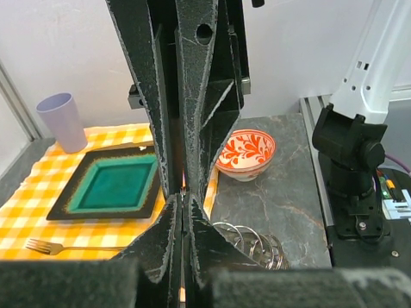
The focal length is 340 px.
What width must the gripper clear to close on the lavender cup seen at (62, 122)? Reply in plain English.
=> 7.4 cm, roughly.
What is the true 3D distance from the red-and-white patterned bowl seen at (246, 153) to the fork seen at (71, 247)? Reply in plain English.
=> I get 35.8 cm.
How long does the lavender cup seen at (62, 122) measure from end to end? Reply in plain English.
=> I'd say 14.2 cm.
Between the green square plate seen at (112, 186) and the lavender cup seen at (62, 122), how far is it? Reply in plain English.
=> It comes to 21.4 cm.
